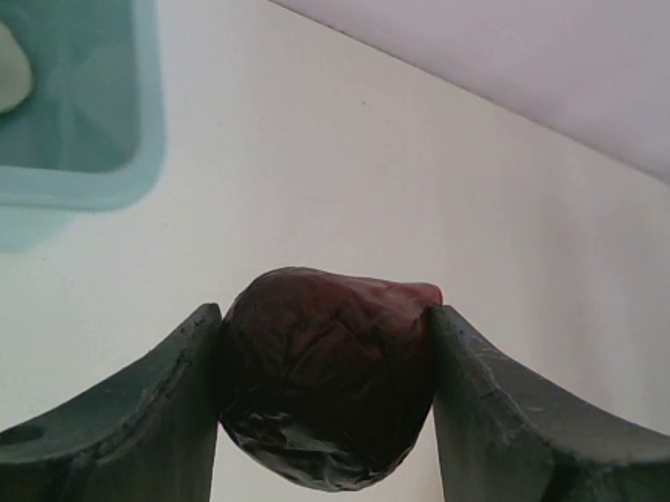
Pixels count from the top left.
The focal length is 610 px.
nearest pick (the spot at (483, 50), the spot at (379, 318)):
the spot at (379, 318)
the spot at (301, 178) → the spot at (154, 166) length:
0.239 m
the spot at (301, 178) camera depth:
0.478 m
the spot at (112, 431) camera range:
0.074 m
the spot at (272, 30) depth (from camera):
0.510 m
the spot at (613, 47) camera distance:
0.603 m
range to the spot at (154, 166):
0.245 m
